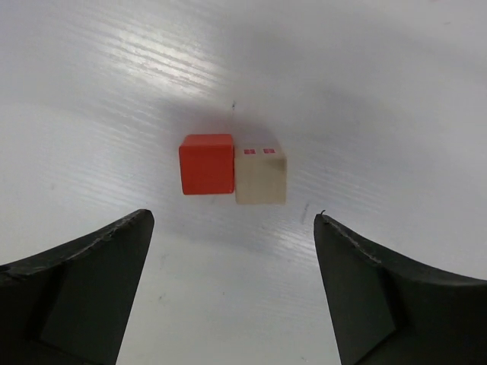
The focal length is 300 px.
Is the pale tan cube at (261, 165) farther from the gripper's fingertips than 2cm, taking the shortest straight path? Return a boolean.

true

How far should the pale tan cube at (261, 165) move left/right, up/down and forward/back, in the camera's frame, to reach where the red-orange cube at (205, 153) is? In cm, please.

3.1cm to the left / 0.6cm up / 0.4cm back

